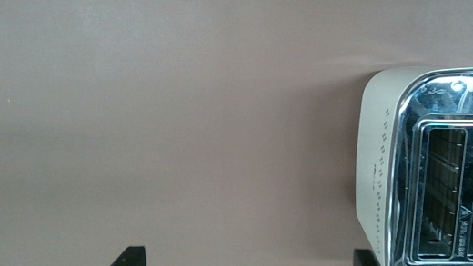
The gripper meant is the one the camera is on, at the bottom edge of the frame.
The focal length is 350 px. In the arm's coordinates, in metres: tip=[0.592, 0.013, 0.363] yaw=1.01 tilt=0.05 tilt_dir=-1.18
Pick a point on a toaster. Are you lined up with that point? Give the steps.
Toaster: pixel (452, 144)
Going straight down, the gripper lands at: (273, 131)
Error right in the picture ≈ 0.186 m
Error up in the picture ≈ 0.009 m (as if seen from straight overhead; perspective puts the point's pixel below the landing spot)
Picture right, in the arm's axes = (cos(yaw), sin(yaw)) = (cos(1.01), sin(1.01)) = (0.532, 0.847)
Picture up, in the arm's axes = (-sin(yaw), cos(yaw)) = (-0.847, 0.532)
Move = error right * picture right + error up * picture up = 0.186 * (0.532, 0.847) + 0.009 * (-0.847, 0.532) = (0.091, 0.162) m
Goal = tip + move = (0.592, 0.013) + (0.091, 0.162) = (0.683, 0.175) m
Length of the move = sqrt(0.091^2 + 0.162^2) = 0.186 m
Lined up (within 0.02 m)? 0.186 >= 0.02, so no
